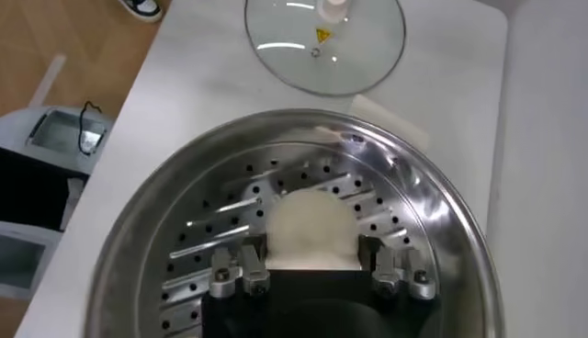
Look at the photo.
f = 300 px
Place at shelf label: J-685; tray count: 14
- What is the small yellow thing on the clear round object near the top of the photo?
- A triangular warning sticker
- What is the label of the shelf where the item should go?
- J-685
- Depth of the spot at 224,176 from the viewer? A rough figure will do. Reply in plain English.
- The z-distance from the camera to the spot at 224,176 is 289 millimeters.
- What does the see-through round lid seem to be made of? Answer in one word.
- Glass
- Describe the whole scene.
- A black gripper with metal fittings reaches into a shiny metal pan with holes in its base, where there is a pale, rounded, bun-like item. The pan sits on a white table, with a clear lid lying behind it. To the left, a brown floor, part of a shoe and some grey and black equipment can be seen.
- At what distance from the camera does the spot at 472,100 appear? A rough figure will do. Reply in plain English.
- The camera depth at the spot at 472,100 is 519 millimeters.
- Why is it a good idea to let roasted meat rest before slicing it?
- Resting helps the meat hold on to its juices when it is cut.
